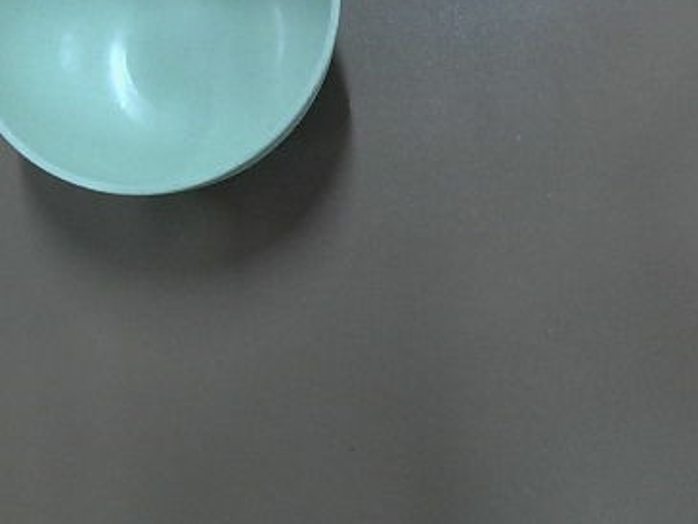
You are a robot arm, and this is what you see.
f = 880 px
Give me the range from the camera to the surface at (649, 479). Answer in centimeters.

32cm.

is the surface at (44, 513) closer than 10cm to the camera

No.

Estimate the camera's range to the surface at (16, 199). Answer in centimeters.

36cm.

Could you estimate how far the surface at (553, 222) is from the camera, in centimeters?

33cm.

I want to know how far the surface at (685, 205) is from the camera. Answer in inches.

13in.

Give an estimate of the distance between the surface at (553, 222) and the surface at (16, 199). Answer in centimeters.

21cm.

